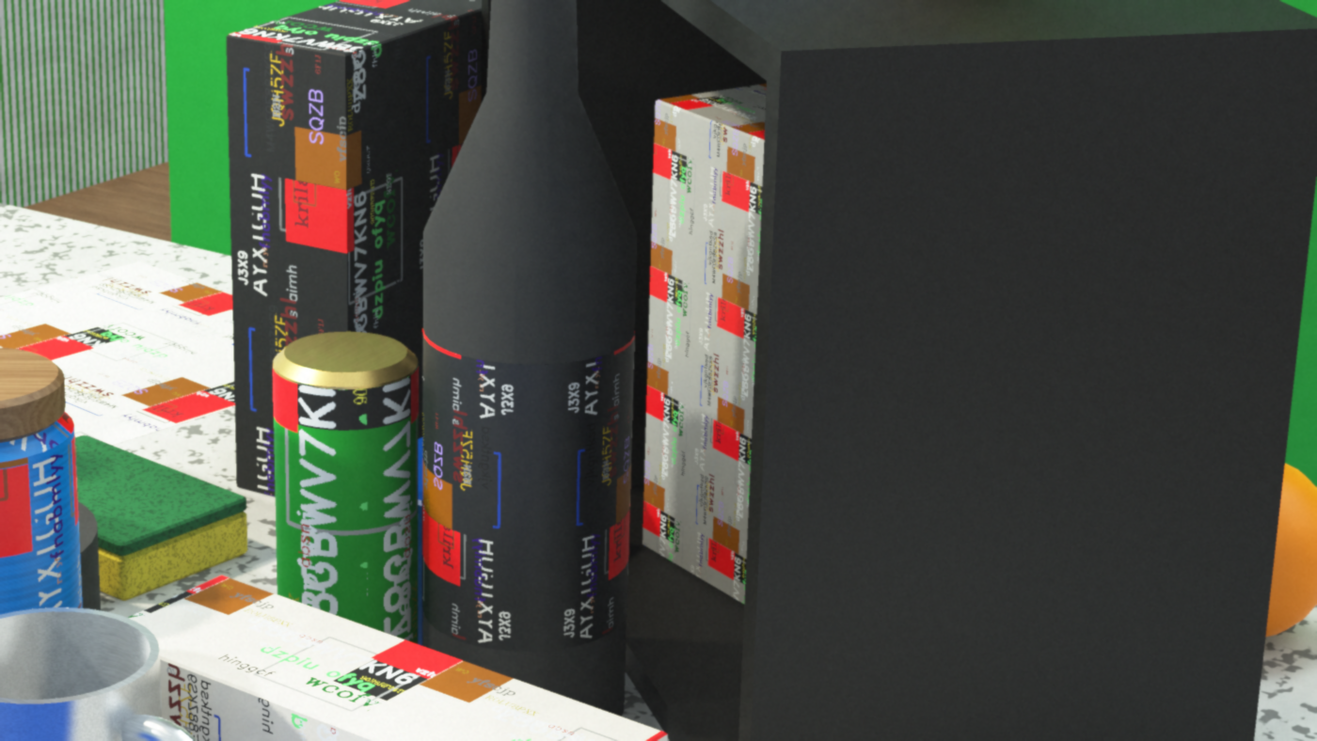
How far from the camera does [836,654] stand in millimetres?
956

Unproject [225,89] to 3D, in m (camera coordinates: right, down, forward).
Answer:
(-0.289, -0.187, 1.907)

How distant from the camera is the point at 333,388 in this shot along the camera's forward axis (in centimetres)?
102.5

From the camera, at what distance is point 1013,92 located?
0.91 metres

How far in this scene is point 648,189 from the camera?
130.1 cm

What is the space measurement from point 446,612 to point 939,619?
0.19 meters

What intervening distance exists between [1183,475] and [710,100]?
10.45 inches

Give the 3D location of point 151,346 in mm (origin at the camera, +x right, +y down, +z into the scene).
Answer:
(-256, -12, 1445)

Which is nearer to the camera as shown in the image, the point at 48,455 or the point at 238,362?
the point at 48,455

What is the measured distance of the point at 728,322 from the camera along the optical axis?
111.5cm

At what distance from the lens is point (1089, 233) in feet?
3.05

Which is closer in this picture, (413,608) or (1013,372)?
(1013,372)

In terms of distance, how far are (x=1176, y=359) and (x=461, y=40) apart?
419 millimetres

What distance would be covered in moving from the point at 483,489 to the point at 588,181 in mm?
116

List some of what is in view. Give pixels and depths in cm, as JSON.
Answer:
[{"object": "can", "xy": [348, 479], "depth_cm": 103.7}]

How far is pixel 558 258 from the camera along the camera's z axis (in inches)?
38.71

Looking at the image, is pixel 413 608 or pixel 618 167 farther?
pixel 618 167

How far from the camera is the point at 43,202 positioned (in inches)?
184.04
